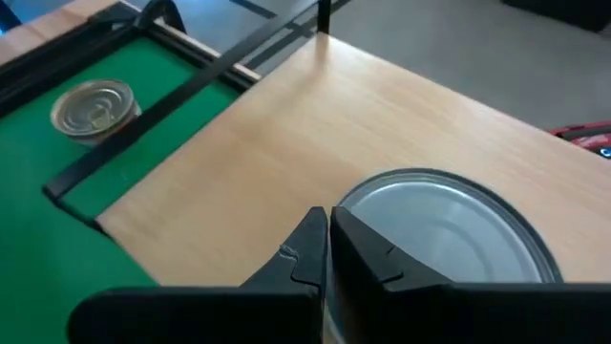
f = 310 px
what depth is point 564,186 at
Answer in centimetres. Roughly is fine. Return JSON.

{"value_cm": 16}

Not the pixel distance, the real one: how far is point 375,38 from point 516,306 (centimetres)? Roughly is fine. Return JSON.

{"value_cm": 208}

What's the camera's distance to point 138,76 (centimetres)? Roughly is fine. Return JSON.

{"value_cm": 43}

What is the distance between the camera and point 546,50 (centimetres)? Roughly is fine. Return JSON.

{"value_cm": 177}

